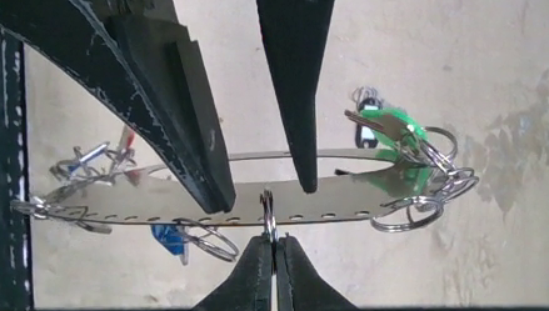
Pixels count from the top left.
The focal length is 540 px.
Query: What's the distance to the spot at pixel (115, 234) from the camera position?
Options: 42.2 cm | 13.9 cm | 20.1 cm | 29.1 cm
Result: 42.2 cm
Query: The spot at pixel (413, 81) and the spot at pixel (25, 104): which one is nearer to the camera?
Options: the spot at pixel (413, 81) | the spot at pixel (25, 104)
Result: the spot at pixel (25, 104)
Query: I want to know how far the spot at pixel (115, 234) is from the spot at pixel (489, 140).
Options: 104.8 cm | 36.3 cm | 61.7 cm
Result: 36.3 cm
